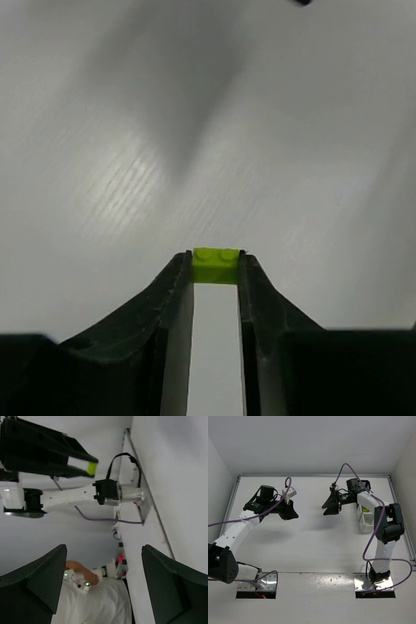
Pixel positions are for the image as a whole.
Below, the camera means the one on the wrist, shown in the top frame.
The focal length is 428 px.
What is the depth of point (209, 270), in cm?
14.2
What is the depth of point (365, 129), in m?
0.41
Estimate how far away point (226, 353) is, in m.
0.34
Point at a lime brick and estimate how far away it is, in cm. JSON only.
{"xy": [215, 263], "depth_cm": 14.2}
